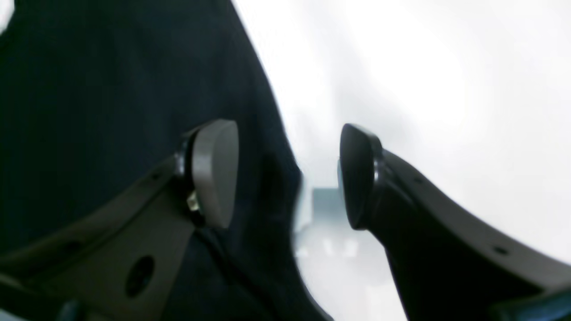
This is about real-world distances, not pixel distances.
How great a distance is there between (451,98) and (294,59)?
122 millimetres

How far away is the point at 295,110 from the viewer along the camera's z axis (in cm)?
19.4

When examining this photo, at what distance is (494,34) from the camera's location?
0.18 metres

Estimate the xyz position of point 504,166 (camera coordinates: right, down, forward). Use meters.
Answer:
(0.167, 0.005, 0.185)

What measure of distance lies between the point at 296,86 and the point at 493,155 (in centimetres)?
16.0

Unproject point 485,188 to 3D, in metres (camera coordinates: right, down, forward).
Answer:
(0.155, 0.022, 0.189)

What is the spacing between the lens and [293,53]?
0.19 metres

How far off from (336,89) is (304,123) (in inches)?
1.43

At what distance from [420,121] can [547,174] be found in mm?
105

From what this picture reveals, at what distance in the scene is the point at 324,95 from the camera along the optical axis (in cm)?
19.2

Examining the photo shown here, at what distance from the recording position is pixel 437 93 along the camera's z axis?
0.18m

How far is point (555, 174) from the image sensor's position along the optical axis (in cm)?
18.3

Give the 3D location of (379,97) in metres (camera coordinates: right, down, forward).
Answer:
(0.072, -0.049, 0.188)

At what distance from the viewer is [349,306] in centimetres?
20.9

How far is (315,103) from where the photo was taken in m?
0.19

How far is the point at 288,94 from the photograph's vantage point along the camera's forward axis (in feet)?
0.63

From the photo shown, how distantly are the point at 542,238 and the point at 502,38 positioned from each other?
0.520 feet

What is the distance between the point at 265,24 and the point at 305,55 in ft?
0.13
